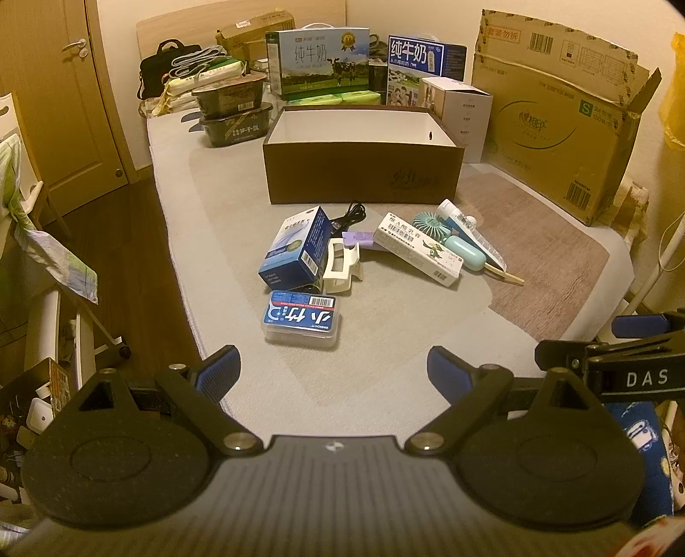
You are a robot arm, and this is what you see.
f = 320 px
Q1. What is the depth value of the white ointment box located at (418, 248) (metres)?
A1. 0.410 m

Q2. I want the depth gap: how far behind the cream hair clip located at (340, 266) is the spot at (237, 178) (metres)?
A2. 0.214 m

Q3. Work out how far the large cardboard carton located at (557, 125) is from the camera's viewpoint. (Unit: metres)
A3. 0.494 m

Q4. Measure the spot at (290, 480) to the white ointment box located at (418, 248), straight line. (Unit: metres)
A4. 0.386 m

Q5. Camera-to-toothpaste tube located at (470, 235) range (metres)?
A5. 0.435 m

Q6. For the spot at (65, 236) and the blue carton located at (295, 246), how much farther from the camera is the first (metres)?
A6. 0.860 m

